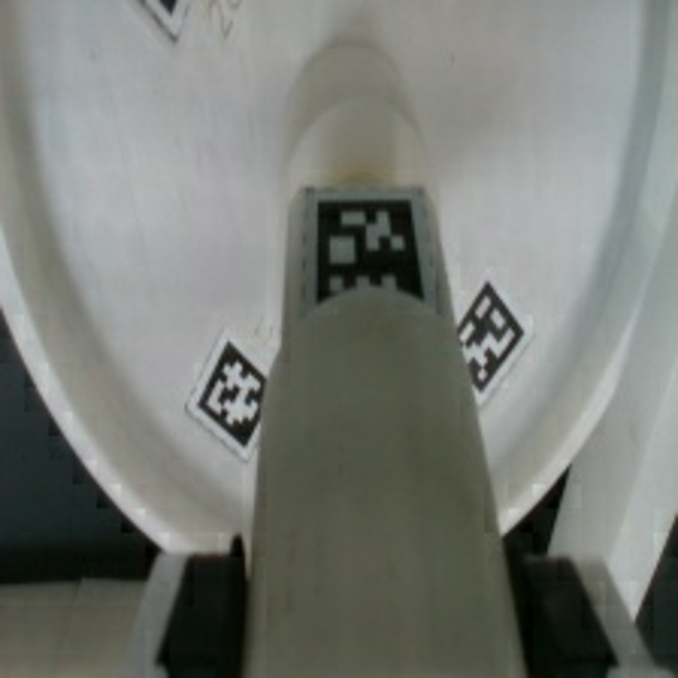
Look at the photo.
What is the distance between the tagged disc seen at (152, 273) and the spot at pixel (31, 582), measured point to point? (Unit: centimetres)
10.3
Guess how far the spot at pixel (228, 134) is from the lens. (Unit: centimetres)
13.8
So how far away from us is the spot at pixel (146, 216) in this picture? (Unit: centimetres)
14.4
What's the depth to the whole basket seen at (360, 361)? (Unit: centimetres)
Not in frame.
